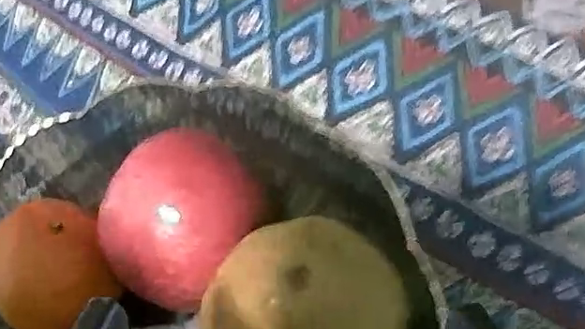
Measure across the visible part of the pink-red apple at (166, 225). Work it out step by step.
Physical size ≈ 6.9 cm
Endpoints: (124, 284), (225, 144)
Size in pixels = sqrt((225 - 124)^2 + (284 - 144)^2) = 173 px
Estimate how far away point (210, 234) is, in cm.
20.8
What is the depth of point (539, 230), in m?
0.224
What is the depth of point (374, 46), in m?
0.274
